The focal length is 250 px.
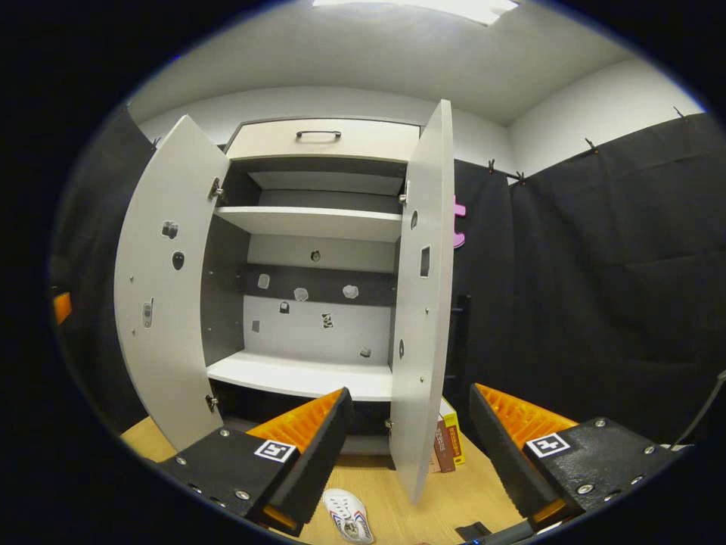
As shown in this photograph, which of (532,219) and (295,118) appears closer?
(295,118)

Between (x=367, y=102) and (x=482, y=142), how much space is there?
2.969ft

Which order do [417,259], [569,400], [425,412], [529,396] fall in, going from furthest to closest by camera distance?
[529,396], [569,400], [417,259], [425,412]

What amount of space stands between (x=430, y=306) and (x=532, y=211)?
994 millimetres

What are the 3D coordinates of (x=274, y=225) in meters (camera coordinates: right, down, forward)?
(-0.273, -0.157, 0.675)

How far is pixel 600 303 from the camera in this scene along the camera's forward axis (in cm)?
50.7

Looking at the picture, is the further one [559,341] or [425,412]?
[559,341]

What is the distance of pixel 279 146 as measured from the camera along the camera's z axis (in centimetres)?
53.0

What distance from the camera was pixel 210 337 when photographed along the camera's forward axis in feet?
1.793

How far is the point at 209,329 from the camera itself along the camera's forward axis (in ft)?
1.793

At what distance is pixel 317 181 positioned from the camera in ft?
2.324

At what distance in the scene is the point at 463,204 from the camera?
0.917m

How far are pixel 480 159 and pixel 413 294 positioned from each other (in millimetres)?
1309

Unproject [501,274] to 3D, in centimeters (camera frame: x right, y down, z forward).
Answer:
(57.4, 0.6, 87.3)

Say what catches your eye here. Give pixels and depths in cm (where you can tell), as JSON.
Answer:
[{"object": "shoe cabinet", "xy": [314, 303], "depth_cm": 79.2}, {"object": "tabletop", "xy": [450, 507]}]

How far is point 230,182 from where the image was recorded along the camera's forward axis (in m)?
0.562

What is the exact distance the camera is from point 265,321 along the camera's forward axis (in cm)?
77.2

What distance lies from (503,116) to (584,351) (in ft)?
5.974
